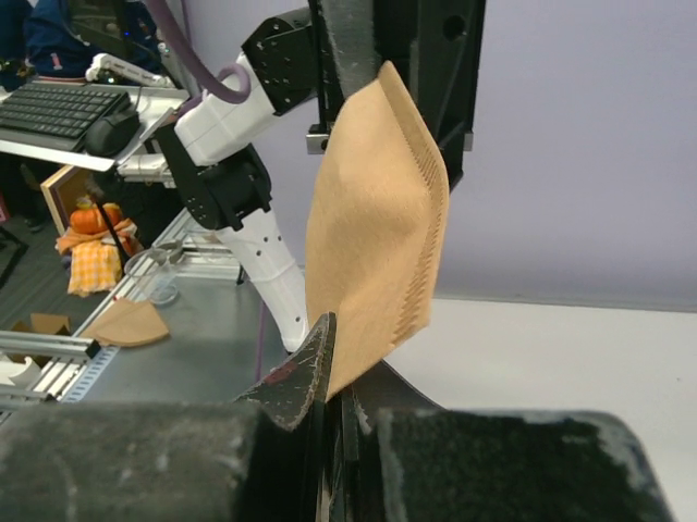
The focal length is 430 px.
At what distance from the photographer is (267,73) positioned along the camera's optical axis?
0.312m

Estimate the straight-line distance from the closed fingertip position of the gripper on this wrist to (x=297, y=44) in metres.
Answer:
0.214

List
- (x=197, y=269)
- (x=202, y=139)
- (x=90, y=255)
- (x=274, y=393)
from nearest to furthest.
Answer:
(x=274, y=393) < (x=202, y=139) < (x=197, y=269) < (x=90, y=255)

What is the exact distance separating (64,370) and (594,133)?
1.001m

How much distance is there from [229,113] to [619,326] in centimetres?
70.5

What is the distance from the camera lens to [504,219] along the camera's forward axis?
770mm

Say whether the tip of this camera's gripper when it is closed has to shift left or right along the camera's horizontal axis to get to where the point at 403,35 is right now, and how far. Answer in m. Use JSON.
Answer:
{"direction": "right", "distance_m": 0.026}

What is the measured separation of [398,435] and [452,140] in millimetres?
177

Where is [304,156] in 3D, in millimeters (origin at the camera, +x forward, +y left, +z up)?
(775, 80, 197)

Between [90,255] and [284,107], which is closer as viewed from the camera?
[284,107]

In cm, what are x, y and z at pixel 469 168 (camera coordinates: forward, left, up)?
(72.3, -20.6, 16.4)

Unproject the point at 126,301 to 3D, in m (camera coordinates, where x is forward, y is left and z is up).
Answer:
(0.907, 0.474, -0.079)

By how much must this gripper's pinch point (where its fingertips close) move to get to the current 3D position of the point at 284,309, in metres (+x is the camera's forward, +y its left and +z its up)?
(0.406, 0.079, -0.038)

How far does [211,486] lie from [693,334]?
0.880 m

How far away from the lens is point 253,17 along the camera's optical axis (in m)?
0.645

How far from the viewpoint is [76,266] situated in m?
2.267

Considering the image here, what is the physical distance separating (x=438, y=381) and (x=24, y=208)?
10.919 ft

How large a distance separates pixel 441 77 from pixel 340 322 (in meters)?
0.093

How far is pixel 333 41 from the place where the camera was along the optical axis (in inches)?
6.47

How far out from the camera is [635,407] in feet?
1.996

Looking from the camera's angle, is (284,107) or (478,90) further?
(478,90)

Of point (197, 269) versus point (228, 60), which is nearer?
point (228, 60)

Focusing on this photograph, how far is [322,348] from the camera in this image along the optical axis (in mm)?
108

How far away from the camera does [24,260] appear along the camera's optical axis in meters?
2.605

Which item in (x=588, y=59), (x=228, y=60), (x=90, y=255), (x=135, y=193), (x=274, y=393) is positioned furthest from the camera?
(x=90, y=255)

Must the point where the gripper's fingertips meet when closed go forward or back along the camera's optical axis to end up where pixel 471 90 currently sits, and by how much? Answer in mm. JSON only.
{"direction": "forward", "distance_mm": 37}

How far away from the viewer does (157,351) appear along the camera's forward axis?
0.801m
